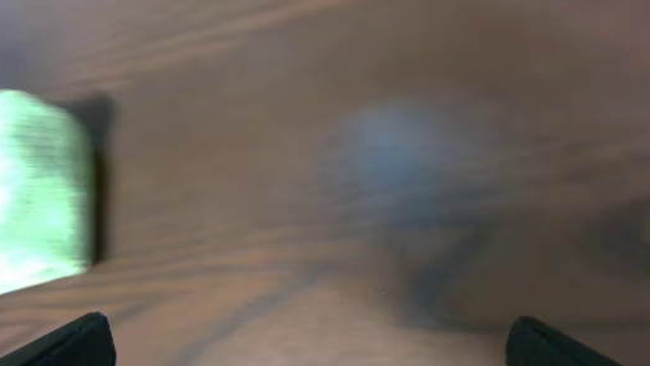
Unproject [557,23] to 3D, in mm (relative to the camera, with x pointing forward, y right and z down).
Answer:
(242, 133, -91)

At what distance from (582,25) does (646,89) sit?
5.1 cm

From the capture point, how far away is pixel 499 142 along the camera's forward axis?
223mm

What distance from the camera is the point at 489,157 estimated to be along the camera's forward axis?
221 millimetres

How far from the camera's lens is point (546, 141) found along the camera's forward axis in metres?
0.217

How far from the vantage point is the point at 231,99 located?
0.285 metres

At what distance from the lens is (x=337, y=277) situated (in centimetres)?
21.6

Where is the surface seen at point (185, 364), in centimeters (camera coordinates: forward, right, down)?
(21.8, -7.7, 10.0)

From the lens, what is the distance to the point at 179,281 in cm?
23.9

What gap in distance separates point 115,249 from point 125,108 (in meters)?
0.115

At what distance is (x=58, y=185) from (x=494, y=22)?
0.291 metres

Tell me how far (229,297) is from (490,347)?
0.136 meters

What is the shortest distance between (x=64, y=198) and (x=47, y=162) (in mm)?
25

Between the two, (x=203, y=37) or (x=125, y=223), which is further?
(x=203, y=37)

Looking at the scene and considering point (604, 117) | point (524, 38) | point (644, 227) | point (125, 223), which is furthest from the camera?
point (125, 223)

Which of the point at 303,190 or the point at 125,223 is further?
the point at 125,223

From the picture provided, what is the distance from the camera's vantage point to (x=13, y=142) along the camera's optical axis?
24.4 cm

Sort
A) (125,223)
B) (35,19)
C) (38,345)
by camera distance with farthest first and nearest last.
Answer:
(35,19) > (125,223) > (38,345)

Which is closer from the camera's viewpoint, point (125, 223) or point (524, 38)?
point (524, 38)

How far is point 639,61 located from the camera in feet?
0.726

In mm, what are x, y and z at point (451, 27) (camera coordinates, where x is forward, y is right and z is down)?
(261, 79, -97)

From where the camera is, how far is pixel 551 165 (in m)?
0.211

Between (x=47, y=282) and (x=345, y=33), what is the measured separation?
0.868ft
